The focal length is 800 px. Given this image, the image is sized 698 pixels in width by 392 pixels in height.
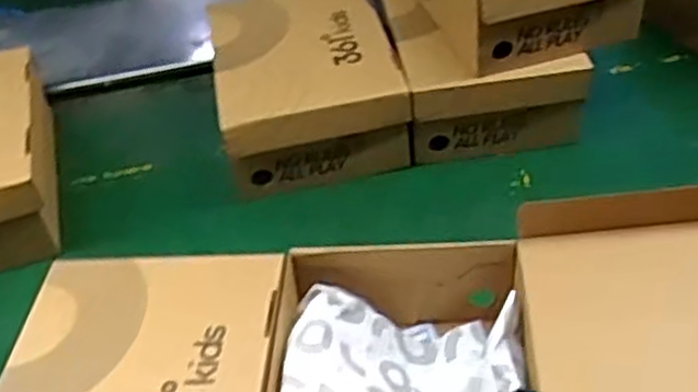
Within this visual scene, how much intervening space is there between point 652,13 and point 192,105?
637mm

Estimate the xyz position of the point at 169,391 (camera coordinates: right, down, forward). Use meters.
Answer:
(-0.137, 0.150, 0.630)

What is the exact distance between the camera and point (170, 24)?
1311 millimetres

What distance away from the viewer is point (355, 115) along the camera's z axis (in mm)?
906

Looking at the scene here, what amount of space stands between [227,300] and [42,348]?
0.493 feet

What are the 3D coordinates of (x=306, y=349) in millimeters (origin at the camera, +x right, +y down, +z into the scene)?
(-34, 125, 655)

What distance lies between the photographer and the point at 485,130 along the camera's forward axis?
3.102ft

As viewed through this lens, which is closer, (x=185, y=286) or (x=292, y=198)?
(x=185, y=286)

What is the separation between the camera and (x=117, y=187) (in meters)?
1.013

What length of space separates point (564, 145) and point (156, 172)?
1.687ft

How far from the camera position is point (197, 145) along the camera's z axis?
1.050 metres

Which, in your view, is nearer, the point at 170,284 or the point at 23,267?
the point at 170,284

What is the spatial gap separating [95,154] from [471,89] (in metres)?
0.491

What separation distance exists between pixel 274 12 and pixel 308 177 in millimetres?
263

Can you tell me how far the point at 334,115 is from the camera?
902 mm

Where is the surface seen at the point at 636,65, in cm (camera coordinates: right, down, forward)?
(39.8, -18.2, 107.9)

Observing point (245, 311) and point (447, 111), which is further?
point (447, 111)

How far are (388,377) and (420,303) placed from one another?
3.98 inches

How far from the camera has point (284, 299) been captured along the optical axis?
27.34 inches

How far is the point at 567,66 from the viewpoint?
91.2cm

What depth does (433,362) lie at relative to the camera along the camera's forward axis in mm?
737
